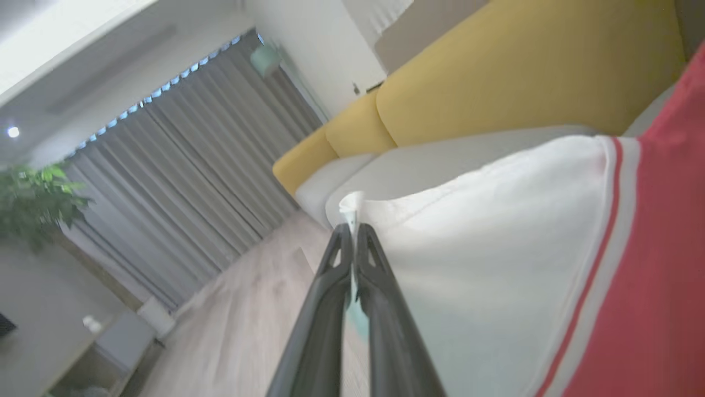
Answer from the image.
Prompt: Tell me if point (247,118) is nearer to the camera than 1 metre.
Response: No.

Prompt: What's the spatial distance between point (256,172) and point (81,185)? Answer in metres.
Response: 1.74

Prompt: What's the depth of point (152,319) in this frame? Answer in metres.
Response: 2.50

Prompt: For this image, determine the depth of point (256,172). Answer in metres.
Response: 3.42

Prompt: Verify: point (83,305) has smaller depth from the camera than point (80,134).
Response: Yes.

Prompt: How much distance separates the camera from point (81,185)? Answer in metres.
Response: 2.57

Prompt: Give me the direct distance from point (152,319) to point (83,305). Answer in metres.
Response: 0.56

